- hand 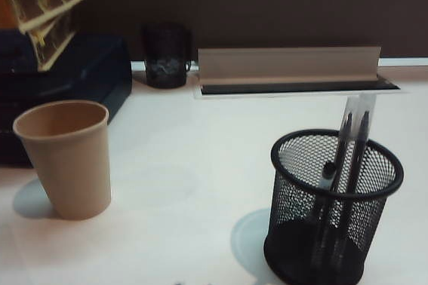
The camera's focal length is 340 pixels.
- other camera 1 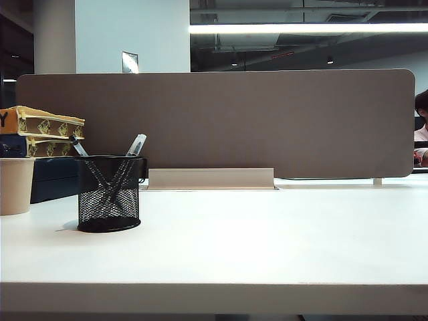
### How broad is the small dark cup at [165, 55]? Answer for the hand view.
80 mm.

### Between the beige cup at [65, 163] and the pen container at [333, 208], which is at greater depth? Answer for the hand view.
The beige cup.

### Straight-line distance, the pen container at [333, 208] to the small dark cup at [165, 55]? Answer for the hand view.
471 mm.

